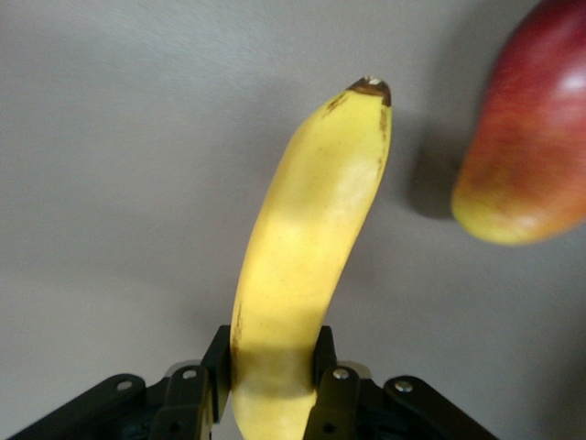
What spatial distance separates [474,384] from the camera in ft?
0.744

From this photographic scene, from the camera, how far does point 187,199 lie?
0.653ft

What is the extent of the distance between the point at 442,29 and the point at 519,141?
0.222 feet

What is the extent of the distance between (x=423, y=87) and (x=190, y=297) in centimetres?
17.6

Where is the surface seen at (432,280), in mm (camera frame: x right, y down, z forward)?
(79, 32, 205)

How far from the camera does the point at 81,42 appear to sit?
0.578ft

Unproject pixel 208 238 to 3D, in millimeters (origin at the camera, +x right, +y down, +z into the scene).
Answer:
(-51, 9, 206)

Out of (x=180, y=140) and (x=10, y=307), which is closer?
(x=180, y=140)

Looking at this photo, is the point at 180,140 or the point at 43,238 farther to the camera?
the point at 43,238

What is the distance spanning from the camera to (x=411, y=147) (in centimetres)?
18.2

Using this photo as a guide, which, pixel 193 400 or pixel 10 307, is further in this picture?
pixel 10 307

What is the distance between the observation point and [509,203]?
0.476ft

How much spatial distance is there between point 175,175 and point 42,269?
4.33 inches

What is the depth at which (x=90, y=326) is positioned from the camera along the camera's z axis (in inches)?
9.11

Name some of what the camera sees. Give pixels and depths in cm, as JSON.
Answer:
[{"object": "banana", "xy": [308, 248], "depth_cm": 11.8}]

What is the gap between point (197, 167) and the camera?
0.193 meters

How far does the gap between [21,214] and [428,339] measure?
256mm

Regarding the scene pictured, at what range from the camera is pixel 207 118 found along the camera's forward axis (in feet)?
0.605
